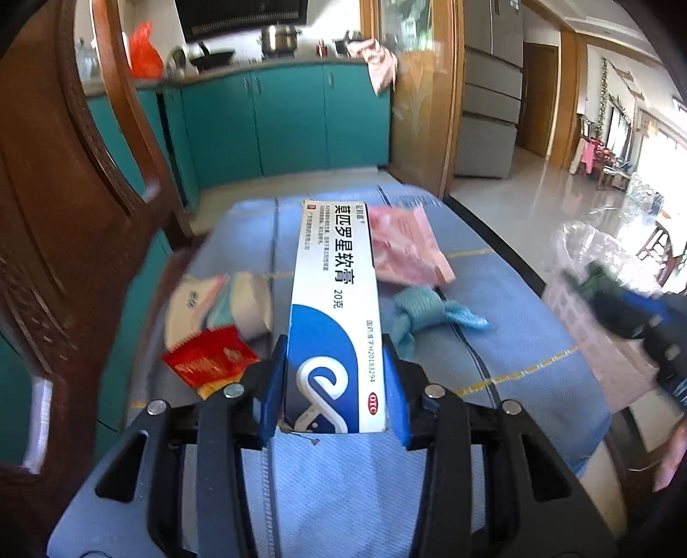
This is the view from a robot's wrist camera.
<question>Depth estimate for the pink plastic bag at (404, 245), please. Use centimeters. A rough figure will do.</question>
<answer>23</answer>
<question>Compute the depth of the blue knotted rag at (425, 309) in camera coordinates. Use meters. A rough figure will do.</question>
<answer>0.18</answer>
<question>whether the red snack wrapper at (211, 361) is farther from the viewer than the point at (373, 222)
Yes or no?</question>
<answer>No</answer>
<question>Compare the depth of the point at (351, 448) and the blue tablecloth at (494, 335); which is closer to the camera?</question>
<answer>point at (351, 448)</answer>
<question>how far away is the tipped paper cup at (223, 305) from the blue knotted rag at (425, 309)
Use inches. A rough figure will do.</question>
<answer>6</answer>
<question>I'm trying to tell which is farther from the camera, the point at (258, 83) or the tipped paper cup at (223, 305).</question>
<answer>point at (258, 83)</answer>
